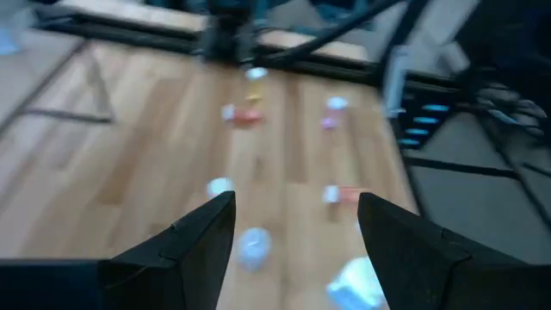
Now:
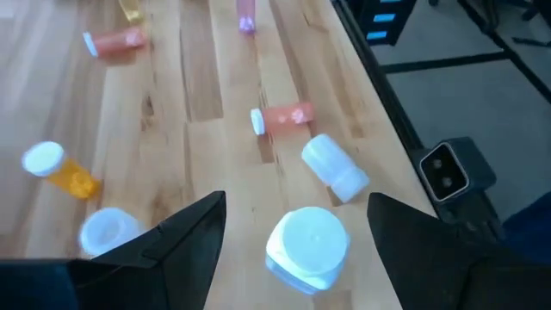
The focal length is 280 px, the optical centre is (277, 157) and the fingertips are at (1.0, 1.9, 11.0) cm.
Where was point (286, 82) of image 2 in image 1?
[350, 169]
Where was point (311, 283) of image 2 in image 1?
[368, 301]
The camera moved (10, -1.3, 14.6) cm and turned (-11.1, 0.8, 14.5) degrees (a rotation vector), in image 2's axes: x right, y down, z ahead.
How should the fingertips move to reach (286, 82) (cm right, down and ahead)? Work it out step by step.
Match in image 1: (350, 169)
Lens distortion: small
Without the rotation = (350, 169) rotated by (11.1, -0.8, -14.5) degrees = (341, 96)
Shift in x = 341 - 286 = 55 px
Pixels from centre = 341 - 277 = 64 px
Depth = (focal length * move right - pixels from centre * move ahead) / shift = (280 * 10 - 64 * 14.6) / 55 = (2800 - 934.4) / 55 = 1865.6 / 55 = 33.9 cm
Right of the camera = (x - centre x) * depth / focal length = (286 - 277) * 33.9 / 280 = 1.1 cm
Down from the camera = (y - centre y) * depth / focal length = (82 - 157) * 33.9 / 280 = -9.1 cm
From the fingertips = (right, down, depth) - fingertips = (1.1, -9.1, 33.9) - (1.0, 1.9, 11.0) = (0.1, -11.0, 22.9) cm
Between the fingers? no
